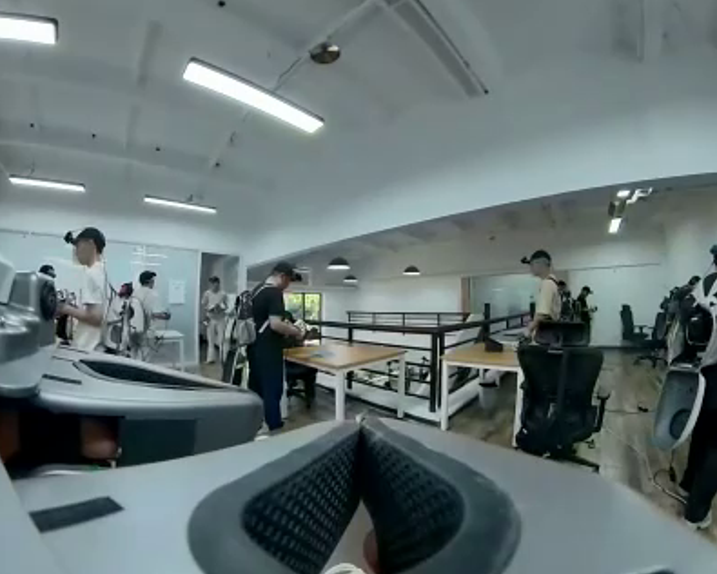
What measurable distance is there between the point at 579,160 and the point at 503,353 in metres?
1.896

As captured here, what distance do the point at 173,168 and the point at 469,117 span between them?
4368 millimetres

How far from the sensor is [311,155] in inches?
158.85

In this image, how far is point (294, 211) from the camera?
180.69 inches

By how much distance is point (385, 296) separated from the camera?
229.22 inches

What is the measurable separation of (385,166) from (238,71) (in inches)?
78.50

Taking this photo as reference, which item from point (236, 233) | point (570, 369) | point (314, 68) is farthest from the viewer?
point (236, 233)

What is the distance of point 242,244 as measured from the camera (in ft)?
18.445

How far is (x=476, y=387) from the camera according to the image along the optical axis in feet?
10.947

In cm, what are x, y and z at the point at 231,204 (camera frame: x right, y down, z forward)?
(-273.4, -177.0, 547.4)

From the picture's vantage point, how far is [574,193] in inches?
72.33

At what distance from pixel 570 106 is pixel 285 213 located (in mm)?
4388

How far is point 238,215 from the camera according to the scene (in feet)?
18.326

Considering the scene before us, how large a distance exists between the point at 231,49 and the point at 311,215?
100.61 inches

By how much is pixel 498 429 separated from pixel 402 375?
110.0 cm

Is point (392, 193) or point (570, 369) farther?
point (392, 193)

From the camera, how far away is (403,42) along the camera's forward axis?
1977 mm

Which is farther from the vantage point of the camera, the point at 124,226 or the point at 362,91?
the point at 124,226

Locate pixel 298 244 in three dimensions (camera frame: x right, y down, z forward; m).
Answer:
(-0.993, -0.706, 4.453)

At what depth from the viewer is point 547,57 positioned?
1788 mm

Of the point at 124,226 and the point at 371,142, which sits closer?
the point at 371,142

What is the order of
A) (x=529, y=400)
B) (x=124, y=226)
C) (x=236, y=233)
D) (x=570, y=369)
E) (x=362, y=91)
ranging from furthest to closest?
(x=236, y=233), (x=124, y=226), (x=362, y=91), (x=529, y=400), (x=570, y=369)

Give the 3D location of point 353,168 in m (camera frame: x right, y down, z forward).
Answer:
(-0.080, -1.651, 3.620)
